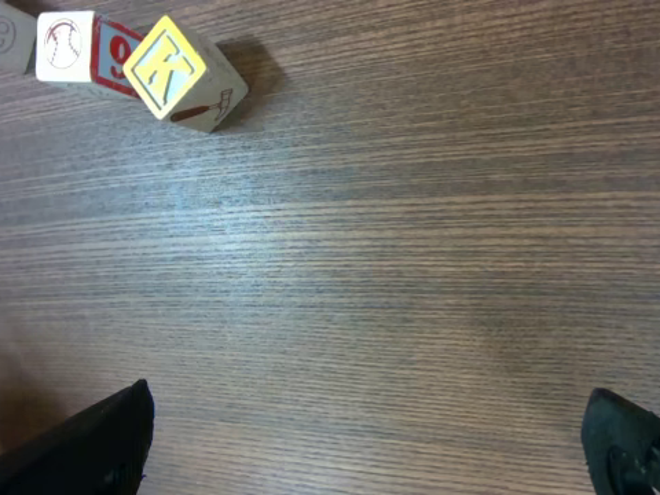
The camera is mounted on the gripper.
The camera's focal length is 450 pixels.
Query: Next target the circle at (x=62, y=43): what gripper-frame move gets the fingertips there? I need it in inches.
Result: Shift 5.1 inches left, 2.8 inches up and 5.2 inches forward.
